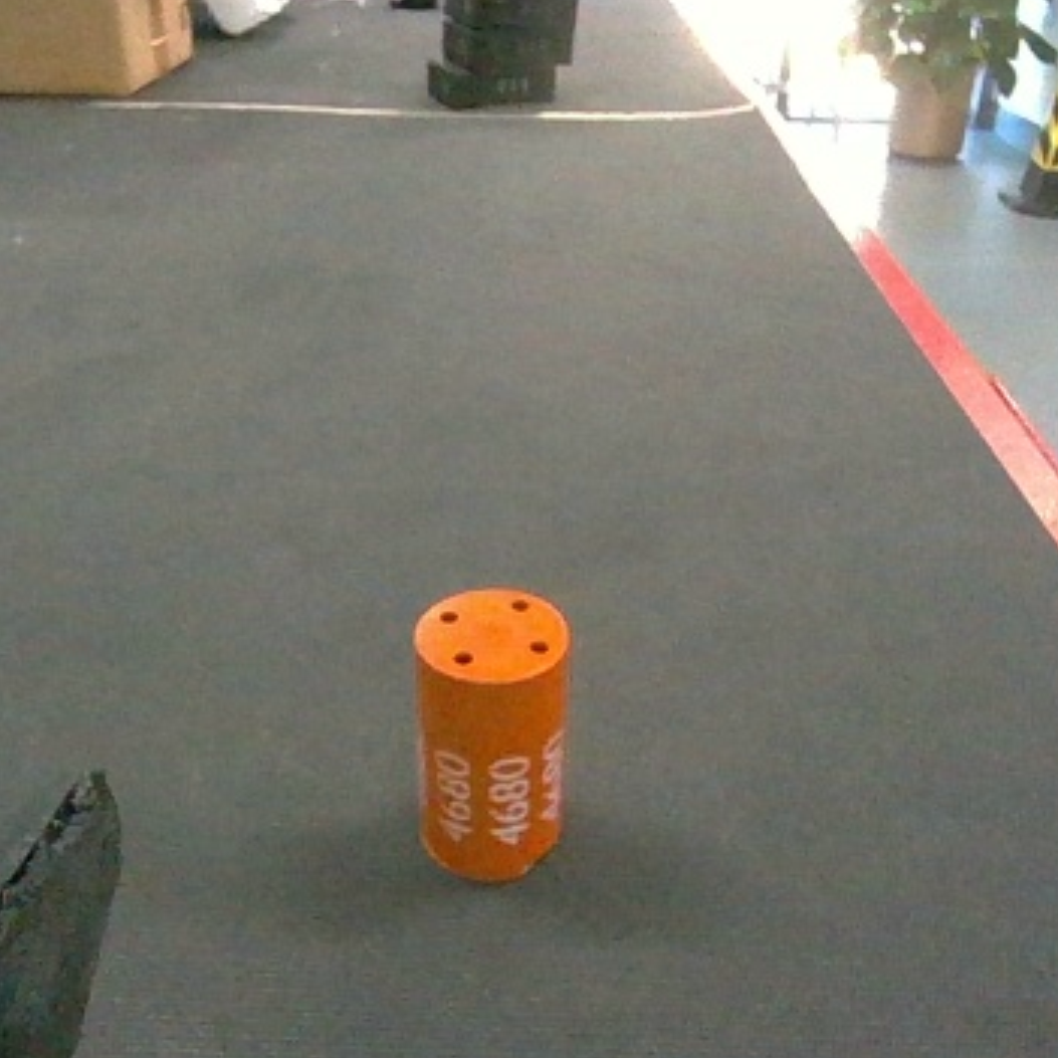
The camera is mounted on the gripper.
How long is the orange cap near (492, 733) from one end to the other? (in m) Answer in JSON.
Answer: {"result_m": 0.090}
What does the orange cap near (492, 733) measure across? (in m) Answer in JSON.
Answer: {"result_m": 0.042}
